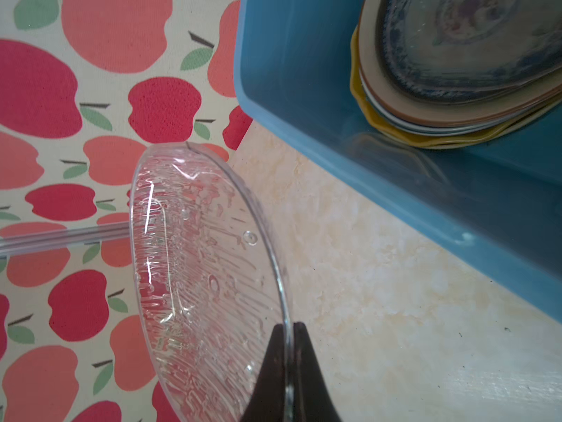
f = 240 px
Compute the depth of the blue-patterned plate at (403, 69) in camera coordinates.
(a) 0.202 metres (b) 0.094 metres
(a) 0.202 metres
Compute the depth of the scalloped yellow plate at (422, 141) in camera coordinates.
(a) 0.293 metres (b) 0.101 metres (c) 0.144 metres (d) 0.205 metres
(d) 0.205 metres
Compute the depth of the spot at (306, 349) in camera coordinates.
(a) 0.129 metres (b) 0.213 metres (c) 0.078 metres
(c) 0.078 metres
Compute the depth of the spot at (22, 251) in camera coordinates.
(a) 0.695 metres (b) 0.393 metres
(a) 0.695 metres
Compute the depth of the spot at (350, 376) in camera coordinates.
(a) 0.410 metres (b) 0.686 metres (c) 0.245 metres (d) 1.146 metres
(a) 0.410 metres
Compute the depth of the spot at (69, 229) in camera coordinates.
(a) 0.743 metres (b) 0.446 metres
(a) 0.743 metres
